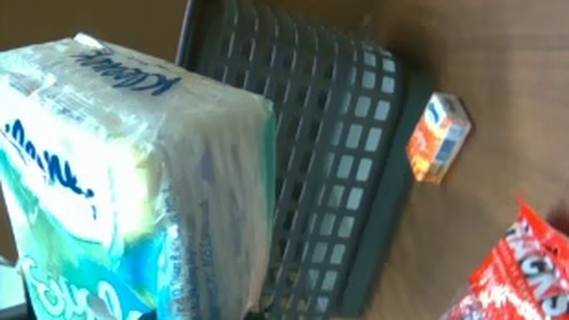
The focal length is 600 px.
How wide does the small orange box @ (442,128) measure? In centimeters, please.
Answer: Around 4.6 cm.
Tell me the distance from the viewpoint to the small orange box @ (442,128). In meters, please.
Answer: Around 0.553 m.
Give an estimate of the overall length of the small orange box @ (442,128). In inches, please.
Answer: Around 3.4 in.
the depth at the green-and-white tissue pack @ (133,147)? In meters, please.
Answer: Around 0.081 m.
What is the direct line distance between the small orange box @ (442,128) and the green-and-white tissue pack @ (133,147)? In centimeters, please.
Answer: Around 52.5 cm.
